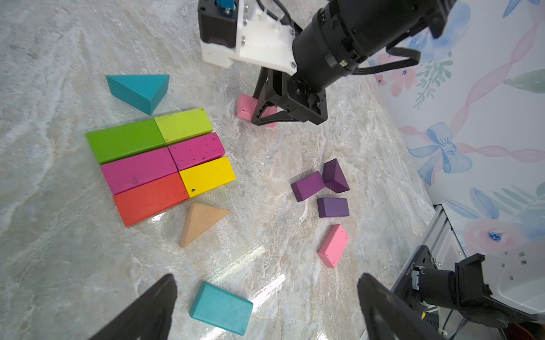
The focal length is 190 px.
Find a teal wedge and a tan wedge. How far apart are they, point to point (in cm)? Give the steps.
Teal wedge: pixel (141, 89), depth: about 19.7 cm
Tan wedge: pixel (200, 224), depth: about 19.3 cm
Gap across the image: about 14.4 cm
Depth gap = 19.7 - 19.3 = 0.4 cm
Distance = sqrt(gap across the image^2 + depth gap^2) = sqrt(14.4^2 + 0.4^2) = 14.4 cm
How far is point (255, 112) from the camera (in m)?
0.264
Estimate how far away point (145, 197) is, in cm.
18.7
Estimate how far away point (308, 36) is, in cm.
17.9
